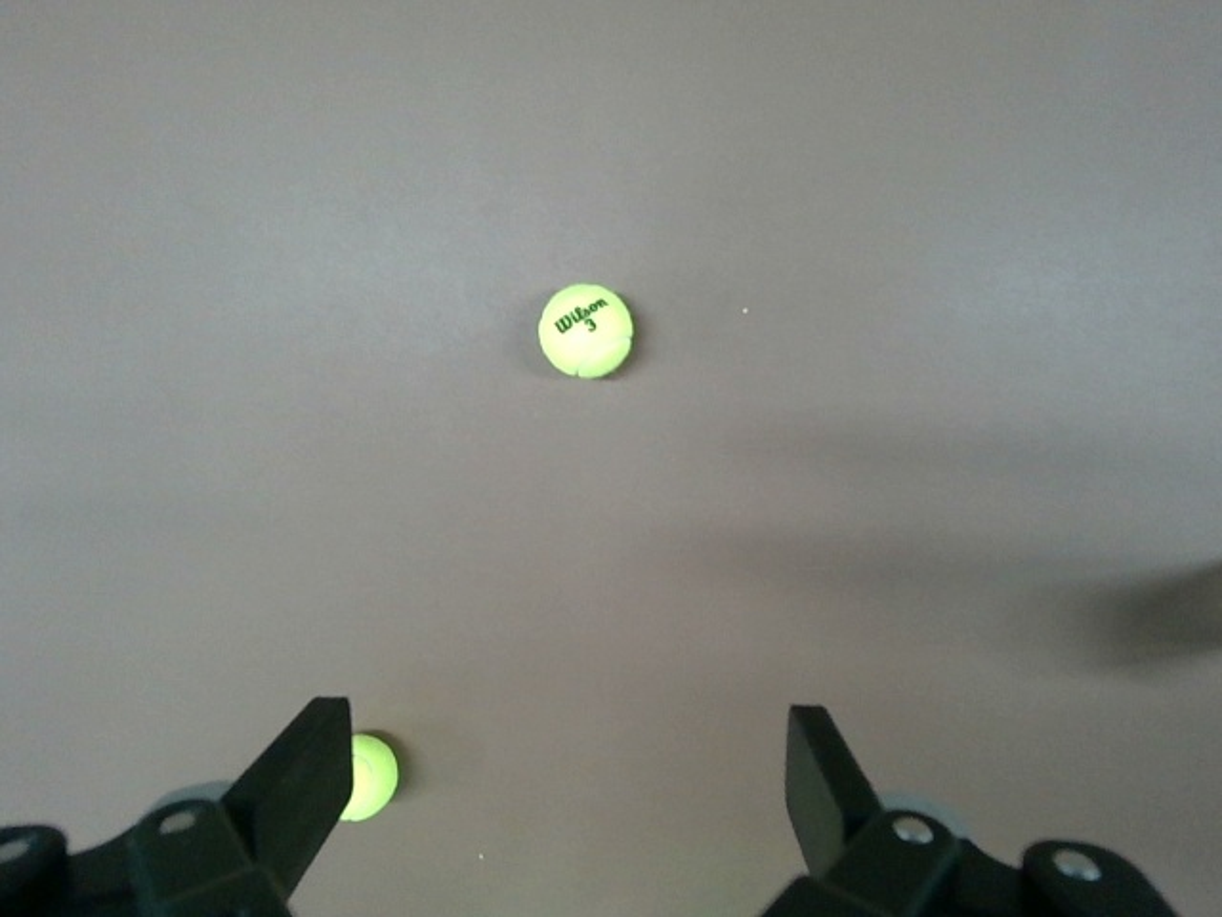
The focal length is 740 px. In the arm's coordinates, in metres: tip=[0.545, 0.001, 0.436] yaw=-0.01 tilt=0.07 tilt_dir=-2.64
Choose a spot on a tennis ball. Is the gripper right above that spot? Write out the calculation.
Tennis ball: pixel (587, 319)
Spot straight below the gripper: (636, 477)
Gap right in the picture ≈ -0.031 m
Gap up in the picture ≈ 0.121 m
Picture right, in the arm's axes = (cos(yaw), sin(yaw)) = (cos(-0.01), sin(-0.01)) = (1.000, -0.010)
Picture up, in the arm's axes = (-sin(yaw), cos(yaw)) = (0.010, 1.000)
Move = gap right × picture right + gap up × picture up = -0.031 × (1.000, -0.010) + 0.121 × (0.010, 1.000) = (-0.030, 0.121) m
Target = tip + move = (0.545, 0.001) + (-0.030, 0.121) = (0.515, 0.122) m
Distance to move = √((-0.030)² + 0.121²) = 0.125 m
Lined up (within 0.02 m)? 0.125 ≥ 0.02, so no
